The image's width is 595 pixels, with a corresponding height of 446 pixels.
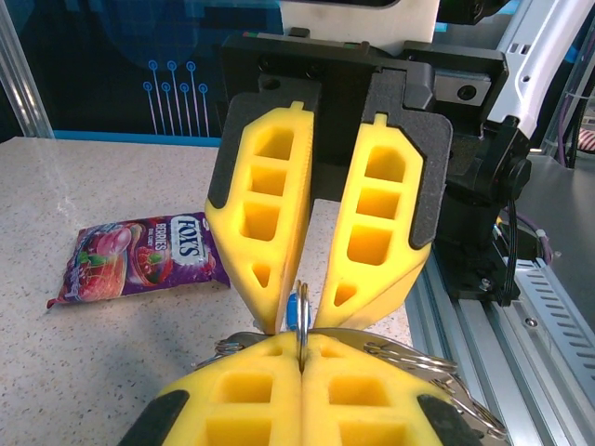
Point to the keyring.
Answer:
[302,314]

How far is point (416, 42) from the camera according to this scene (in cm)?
12.0

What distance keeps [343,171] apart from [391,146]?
0.157 ft

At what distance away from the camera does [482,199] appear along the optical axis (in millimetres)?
370

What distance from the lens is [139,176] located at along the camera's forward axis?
0.571 m

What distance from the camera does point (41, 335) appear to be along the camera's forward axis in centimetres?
31.5

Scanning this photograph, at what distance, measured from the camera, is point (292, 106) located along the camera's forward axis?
11.0 centimetres

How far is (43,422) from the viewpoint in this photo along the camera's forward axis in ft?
0.833

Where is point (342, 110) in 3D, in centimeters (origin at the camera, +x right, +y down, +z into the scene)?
(1.6, -3.9, 12.6)

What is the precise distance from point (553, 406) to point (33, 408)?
1.262 ft

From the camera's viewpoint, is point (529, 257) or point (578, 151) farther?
point (578, 151)

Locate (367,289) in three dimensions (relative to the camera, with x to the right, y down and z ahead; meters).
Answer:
(0.018, 0.017, 0.092)

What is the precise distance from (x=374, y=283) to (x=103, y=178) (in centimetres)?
57.3

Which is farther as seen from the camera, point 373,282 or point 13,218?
point 13,218

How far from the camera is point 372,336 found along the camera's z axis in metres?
0.091

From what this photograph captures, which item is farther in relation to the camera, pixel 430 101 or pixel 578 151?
pixel 578 151

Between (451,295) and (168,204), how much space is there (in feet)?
1.225

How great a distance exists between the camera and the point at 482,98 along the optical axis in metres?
0.121
